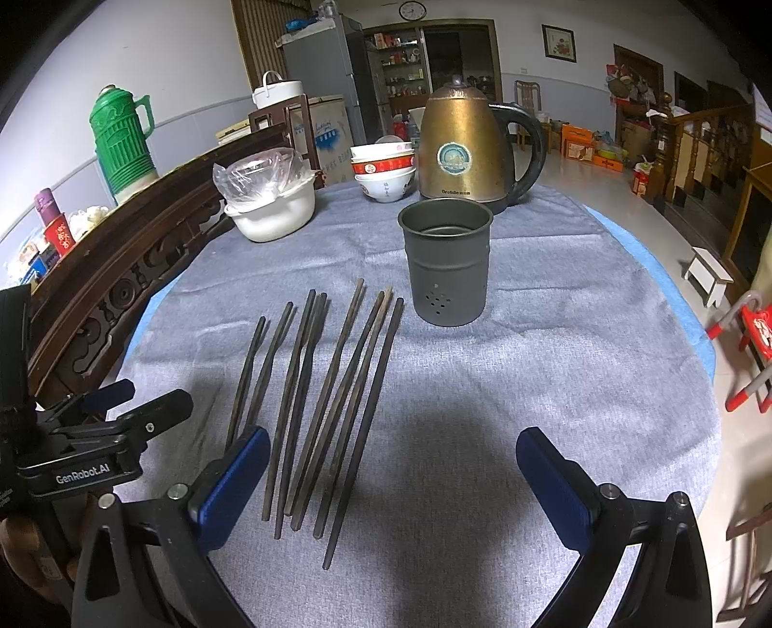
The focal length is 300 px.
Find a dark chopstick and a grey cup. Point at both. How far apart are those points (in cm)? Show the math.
Dark chopstick: pixel (374, 395), depth ≈ 24.5 cm
Grey cup: pixel (438, 253), depth ≈ 22.3 cm
Gap in the image plane ≈ 12.5 cm
Depth gap = 24.5 − 22.3 = 2.2 cm
Straight-line distance = √(gap in the image plane² + depth gap²) = √(12.5² + 2.2²) = 12.7 cm
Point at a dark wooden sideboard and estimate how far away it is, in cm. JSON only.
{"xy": [162, 221], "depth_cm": 44.3}
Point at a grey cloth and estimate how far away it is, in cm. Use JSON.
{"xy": [577, 347], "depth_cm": 23.8}
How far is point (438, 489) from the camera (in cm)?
18.5
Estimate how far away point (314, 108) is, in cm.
151.3
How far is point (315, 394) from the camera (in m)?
0.255
